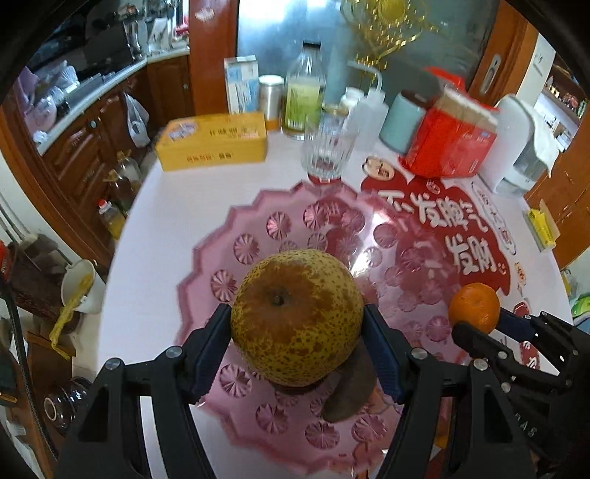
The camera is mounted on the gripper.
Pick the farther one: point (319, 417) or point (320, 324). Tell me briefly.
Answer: Point (319, 417) is further.
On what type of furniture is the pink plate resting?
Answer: The pink plate is resting on a white table.
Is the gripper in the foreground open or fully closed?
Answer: Open, with its fingers apart
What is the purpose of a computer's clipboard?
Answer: A clipboard temporarily stores copied or cut data so that it can be pasted elsewhere.
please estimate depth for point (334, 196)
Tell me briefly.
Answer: It's roughly 24.4cm from the lens.
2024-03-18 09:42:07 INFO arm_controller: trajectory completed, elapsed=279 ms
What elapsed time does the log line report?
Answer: 279 ms
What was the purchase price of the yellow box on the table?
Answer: The purchase price of the yellow box cannot be determined from the photo.
